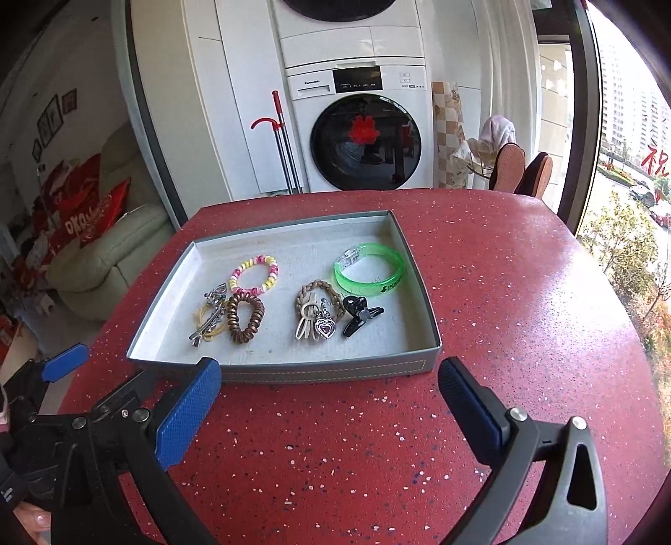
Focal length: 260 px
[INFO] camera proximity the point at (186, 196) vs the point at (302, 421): The point at (302, 421).
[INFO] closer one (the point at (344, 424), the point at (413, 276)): The point at (344, 424).
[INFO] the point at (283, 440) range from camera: 16.5 cm.
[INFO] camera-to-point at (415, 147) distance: 97.9 cm.
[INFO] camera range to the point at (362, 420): 17.1 cm.
